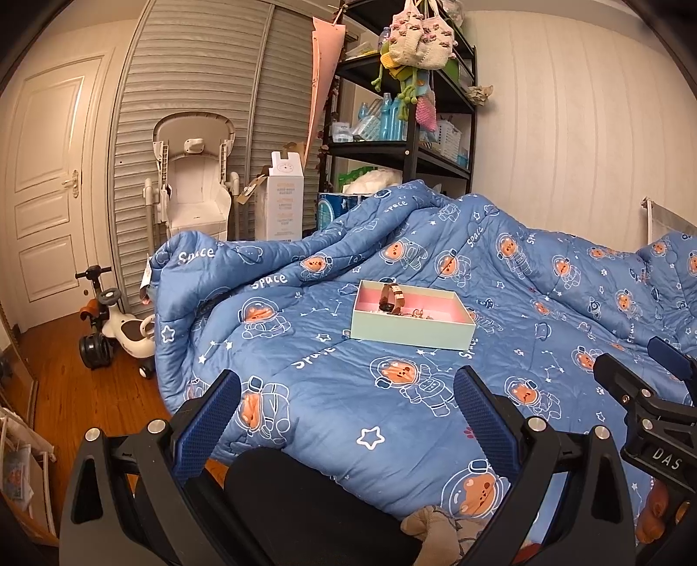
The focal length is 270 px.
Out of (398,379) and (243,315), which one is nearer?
(398,379)

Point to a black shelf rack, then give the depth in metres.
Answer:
(414, 109), 0.782 metres

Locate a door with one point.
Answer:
(48, 183)

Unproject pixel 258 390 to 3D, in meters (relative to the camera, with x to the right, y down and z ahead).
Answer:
(-0.108, 0.119, 0.299)

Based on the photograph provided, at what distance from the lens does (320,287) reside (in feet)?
1.900

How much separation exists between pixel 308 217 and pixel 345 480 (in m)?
1.828

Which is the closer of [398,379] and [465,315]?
[398,379]

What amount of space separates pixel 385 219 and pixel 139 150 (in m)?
1.341

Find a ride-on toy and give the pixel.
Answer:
(118, 331)

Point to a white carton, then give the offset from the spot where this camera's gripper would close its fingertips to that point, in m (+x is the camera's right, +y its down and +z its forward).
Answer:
(283, 196), offset (-0.194, -0.328, 0.628)

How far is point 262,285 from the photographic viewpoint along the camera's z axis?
48.9 cm

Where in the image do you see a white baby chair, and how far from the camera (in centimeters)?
(194, 183), 121.7 centimeters

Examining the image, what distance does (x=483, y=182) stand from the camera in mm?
1395

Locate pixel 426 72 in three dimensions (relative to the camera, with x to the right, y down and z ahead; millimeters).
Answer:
(287, -807, 696)

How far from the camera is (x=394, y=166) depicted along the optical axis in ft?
4.182

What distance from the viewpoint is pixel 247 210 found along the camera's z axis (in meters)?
1.464

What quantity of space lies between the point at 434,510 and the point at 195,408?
17.8 centimetres

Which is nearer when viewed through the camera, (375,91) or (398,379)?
(398,379)

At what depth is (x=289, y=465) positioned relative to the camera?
0.781 feet

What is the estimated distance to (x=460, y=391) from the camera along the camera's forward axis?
0.096 m

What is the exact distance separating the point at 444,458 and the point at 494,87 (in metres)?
1.886

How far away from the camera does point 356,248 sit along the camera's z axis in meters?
0.622

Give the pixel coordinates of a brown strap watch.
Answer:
[391,297]
